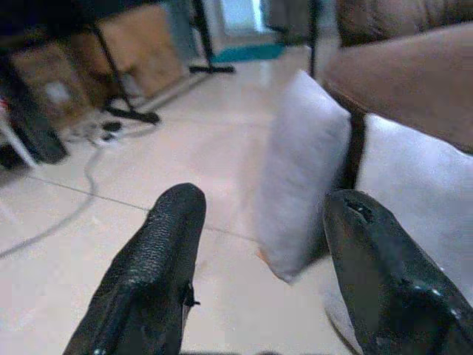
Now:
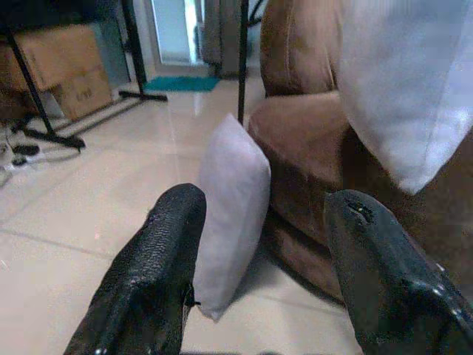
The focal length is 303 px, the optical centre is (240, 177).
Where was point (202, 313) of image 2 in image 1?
[276, 277]
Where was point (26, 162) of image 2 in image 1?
[112, 137]
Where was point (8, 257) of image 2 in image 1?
[104, 218]
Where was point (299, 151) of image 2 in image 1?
[384, 101]
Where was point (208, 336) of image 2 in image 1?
[283, 298]
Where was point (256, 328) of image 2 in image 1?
[333, 293]
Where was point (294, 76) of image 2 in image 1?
[378, 20]
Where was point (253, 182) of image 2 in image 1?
[330, 136]
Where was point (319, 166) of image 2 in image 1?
[409, 115]
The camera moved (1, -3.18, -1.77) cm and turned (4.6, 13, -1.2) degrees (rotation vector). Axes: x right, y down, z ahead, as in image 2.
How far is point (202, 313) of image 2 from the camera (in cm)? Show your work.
Same point in image 1: (276, 277)
Lens distortion: small
Corrected for the turn = (276, 277) rotated by (-4.6, -13, 1.2) degrees = (205, 305)
Disparity in y = 305 - 313 = -8 px, too small to triangulate
Depth by eye ≈ 68.0 cm
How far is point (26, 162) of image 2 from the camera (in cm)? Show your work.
Same point in image 1: (112, 137)
Lens distortion: small
Corrected for the turn = (112, 137) rotated by (-4.6, -13, 1.2) degrees = (23, 154)
Disparity in y = 154 - 162 = -8 px, too small to triangulate
Depth by eye ≈ 119.5 cm
